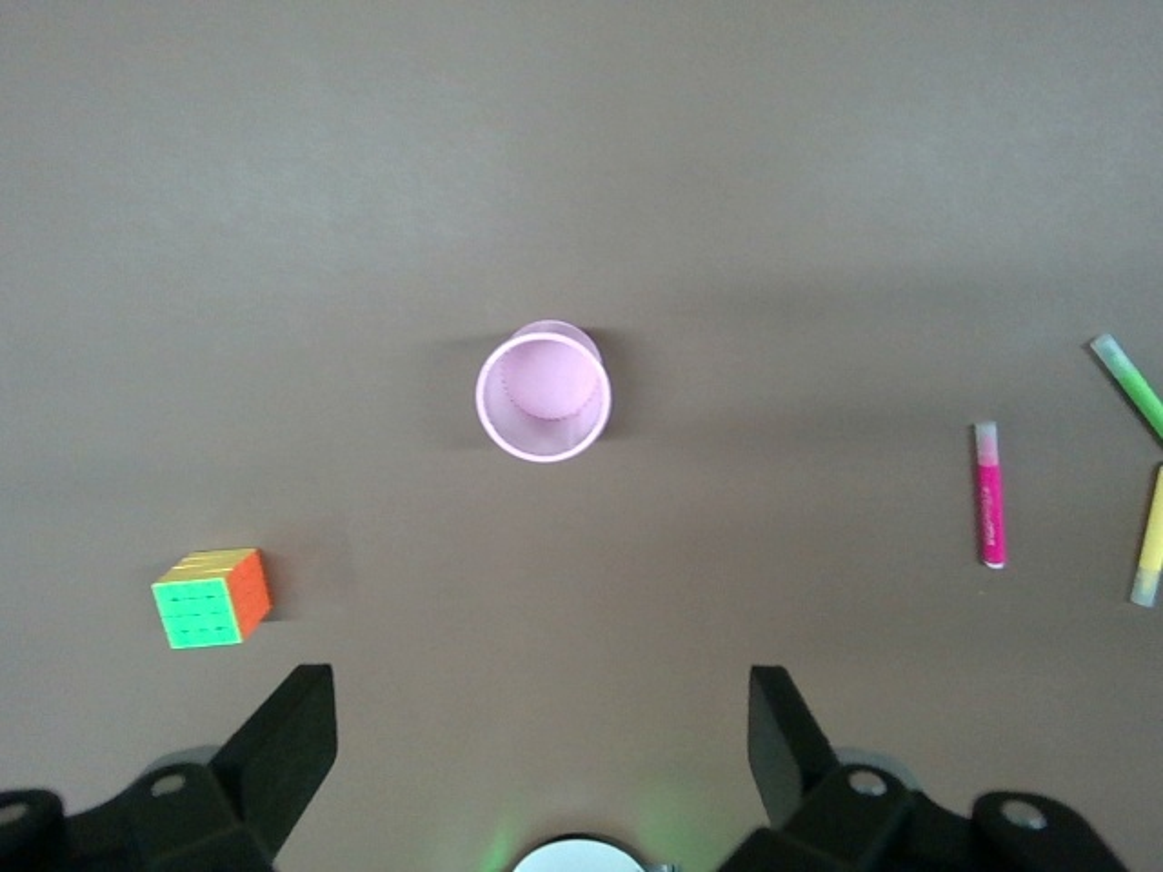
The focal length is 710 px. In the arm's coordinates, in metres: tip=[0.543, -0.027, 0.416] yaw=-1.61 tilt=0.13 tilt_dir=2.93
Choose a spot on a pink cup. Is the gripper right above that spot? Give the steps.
Pink cup: pixel (544, 393)
Going straight down, the gripper lands at: (582, 423)
Error right in the picture ≈ -0.032 m
Error up in the picture ≈ 0.015 m
Picture right, in the arm's axes = (cos(yaw), sin(yaw)) = (cos(-1.61), sin(-1.61)) = (-0.039, -0.999)
Picture up, in the arm's axes = (-sin(yaw), cos(yaw)) = (0.999, -0.039)
Move = error right × picture right + error up × picture up = -0.032 × (-0.039, -0.999) + 0.015 × (0.999, -0.039) = (0.016, 0.031) m
New position = tip + move = (0.543, -0.027) + (0.016, 0.031) = (0.559, 0.004) m
Length of the move = √(0.016² + 0.031²) = 0.035 m
Lined up (within 0.02 m)? 0.035 ≥ 0.02, so no
